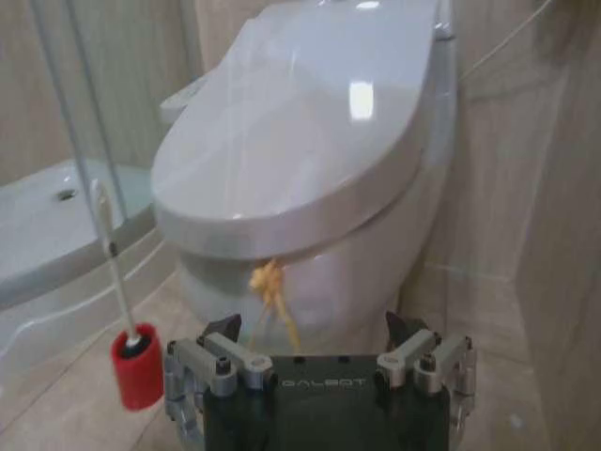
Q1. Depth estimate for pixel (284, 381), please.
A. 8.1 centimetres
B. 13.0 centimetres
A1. B

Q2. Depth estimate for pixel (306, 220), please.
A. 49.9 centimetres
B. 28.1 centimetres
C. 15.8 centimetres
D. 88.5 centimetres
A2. B

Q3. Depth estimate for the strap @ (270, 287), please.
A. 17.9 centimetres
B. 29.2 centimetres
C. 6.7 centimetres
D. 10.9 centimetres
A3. B

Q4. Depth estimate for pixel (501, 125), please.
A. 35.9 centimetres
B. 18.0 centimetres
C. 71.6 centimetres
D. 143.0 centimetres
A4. C

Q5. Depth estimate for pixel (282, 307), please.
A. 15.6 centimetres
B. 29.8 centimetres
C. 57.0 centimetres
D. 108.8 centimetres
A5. B

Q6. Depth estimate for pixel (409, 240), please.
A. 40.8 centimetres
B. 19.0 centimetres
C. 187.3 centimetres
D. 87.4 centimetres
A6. A

